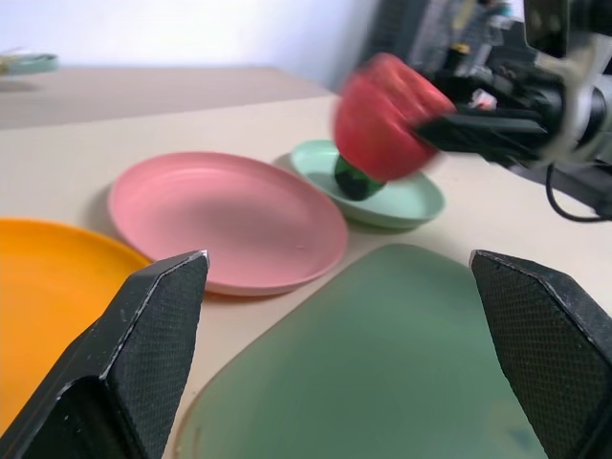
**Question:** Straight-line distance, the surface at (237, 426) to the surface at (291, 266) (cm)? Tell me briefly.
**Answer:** From the surface at (237, 426) to the surface at (291, 266) it is 13.4cm.

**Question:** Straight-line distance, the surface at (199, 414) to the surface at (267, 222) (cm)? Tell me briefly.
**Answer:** From the surface at (199, 414) to the surface at (267, 222) it is 18.4cm.

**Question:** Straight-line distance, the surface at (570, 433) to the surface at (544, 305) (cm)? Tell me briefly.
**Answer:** From the surface at (570, 433) to the surface at (544, 305) it is 2.2cm.

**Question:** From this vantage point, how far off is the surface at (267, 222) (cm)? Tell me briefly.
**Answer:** The surface at (267, 222) is at a depth of 33.9cm.

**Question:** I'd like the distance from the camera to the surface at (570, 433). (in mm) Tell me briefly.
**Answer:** From the viewpoint of this photo, the surface at (570, 433) is 65mm away.

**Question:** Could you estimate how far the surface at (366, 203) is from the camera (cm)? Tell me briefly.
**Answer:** From the viewpoint of this photo, the surface at (366, 203) is 42.7cm away.

